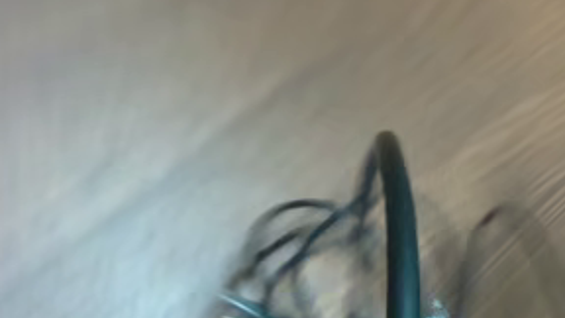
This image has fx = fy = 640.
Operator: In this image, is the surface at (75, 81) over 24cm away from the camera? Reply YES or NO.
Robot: YES
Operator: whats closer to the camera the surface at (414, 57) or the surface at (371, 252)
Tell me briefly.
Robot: The surface at (371, 252), by the look of it.
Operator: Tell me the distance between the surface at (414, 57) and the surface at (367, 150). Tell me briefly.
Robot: 10.4cm or so.
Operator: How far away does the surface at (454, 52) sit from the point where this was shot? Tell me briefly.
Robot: Looks like 55.6cm.
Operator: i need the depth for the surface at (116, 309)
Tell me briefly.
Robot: Approximately 42.4cm.
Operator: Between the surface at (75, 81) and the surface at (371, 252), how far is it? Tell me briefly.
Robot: Around 24.0cm.
